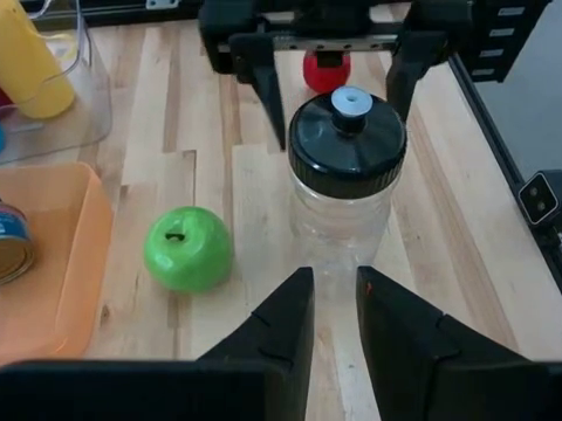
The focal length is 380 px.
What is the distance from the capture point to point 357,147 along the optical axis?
197 millimetres

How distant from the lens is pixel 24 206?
43.0 cm

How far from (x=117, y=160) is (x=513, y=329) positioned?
1.547ft

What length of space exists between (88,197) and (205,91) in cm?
23.6

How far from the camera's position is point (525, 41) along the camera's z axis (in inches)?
27.28

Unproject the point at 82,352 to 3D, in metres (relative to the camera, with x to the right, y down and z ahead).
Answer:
(-0.181, 0.130, 0.353)

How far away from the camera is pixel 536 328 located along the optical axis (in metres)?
0.339

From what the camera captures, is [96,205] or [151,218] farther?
[151,218]

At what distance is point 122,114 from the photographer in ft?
1.699

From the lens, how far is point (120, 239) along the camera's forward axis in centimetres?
41.7

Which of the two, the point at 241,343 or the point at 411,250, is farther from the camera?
the point at 411,250

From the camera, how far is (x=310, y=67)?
48.5 cm

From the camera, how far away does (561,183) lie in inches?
14.13

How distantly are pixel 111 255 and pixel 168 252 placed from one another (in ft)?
0.377

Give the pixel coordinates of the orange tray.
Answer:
(63, 281)

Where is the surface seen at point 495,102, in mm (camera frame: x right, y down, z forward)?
(979, -494, 1670)

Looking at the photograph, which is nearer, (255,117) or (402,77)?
(402,77)

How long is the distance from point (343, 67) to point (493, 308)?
12.89 inches
